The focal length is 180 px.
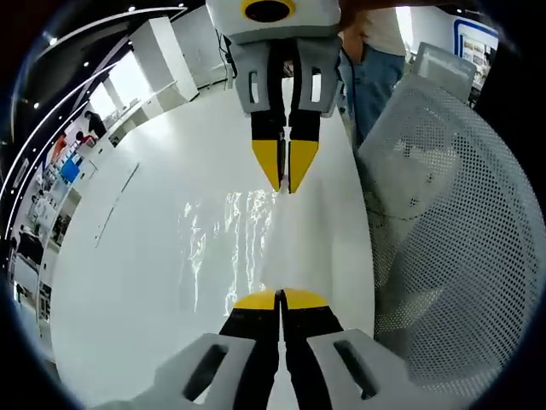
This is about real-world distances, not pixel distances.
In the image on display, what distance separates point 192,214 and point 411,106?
0.343m

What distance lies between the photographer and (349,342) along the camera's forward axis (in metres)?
0.050

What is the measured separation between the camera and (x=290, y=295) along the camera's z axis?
95mm

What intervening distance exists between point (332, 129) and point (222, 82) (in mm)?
4692

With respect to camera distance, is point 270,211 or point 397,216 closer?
point 397,216

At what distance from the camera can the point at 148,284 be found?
201 millimetres

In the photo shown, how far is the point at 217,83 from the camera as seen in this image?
3.644 m

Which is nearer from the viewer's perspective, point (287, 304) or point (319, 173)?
point (287, 304)

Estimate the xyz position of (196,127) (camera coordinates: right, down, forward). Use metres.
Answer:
(-0.241, -0.234, 0.461)

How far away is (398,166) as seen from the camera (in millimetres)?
183

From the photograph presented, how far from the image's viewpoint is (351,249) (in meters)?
0.185

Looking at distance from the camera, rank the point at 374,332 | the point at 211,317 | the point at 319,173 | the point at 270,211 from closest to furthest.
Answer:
the point at 374,332 → the point at 211,317 → the point at 270,211 → the point at 319,173

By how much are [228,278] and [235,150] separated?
23.9 centimetres

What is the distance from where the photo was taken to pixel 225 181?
0.288 metres

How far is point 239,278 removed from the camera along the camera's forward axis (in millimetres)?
191

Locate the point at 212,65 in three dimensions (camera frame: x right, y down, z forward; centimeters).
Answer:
(-160.5, -342.9, 317.4)

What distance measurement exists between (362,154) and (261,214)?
0.596 feet
